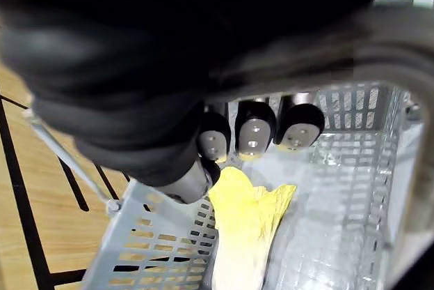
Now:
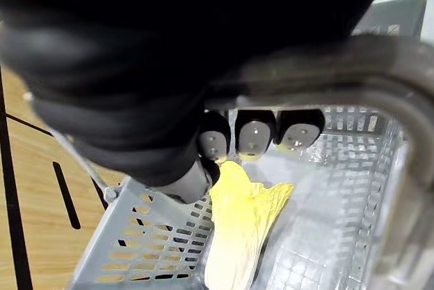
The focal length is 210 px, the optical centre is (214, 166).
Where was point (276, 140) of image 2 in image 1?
on the gripper
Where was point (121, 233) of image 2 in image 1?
[152, 200]
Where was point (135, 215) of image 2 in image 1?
hidden
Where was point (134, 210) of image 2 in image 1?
hidden
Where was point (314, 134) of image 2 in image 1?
on the gripper
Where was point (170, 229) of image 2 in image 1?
hidden
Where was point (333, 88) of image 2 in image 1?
on the gripper
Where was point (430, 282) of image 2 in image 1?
out of view
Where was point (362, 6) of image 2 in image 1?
on the gripper
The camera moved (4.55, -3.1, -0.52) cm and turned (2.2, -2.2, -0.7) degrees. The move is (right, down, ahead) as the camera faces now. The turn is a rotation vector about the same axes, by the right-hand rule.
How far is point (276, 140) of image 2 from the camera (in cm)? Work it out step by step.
Same point in image 1: it moves with the camera, so can't triangulate
Depth by eye ~ 10.3 cm
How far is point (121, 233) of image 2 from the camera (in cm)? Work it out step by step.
Same point in image 1: (152, 200)
Lens distortion: small
With the camera's turn undone = (152, 200) rotated by (-2.2, 2.2, 0.7) degrees = (160, 207)
Shift in x = 160 - 121 = 39 px
Pixels from centre = 160 - 214 = -54 px
Depth = (focal length * move right - pixels from centre * move ahead) / shift = (210 * 4.55 - (-54) * (-0.52)) / 39 = (955.5 - 28.08) / 39 = 927.42 / 39 = 23.8 cm
